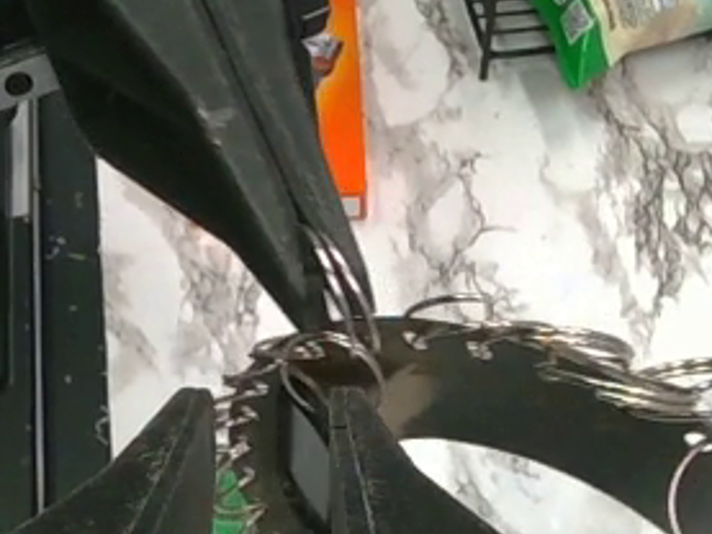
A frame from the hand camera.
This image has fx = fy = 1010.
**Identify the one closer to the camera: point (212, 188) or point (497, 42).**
Point (212, 188)

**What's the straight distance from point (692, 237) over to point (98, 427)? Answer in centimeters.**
Approx. 33.1cm

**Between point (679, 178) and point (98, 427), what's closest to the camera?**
Point (98, 427)

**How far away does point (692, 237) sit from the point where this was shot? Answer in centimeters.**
Approx. 55.7cm

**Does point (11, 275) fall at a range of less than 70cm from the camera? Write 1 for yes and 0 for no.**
1

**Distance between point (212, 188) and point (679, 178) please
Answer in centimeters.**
Approx. 46.0cm

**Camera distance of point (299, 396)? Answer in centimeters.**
Approx. 16.5cm

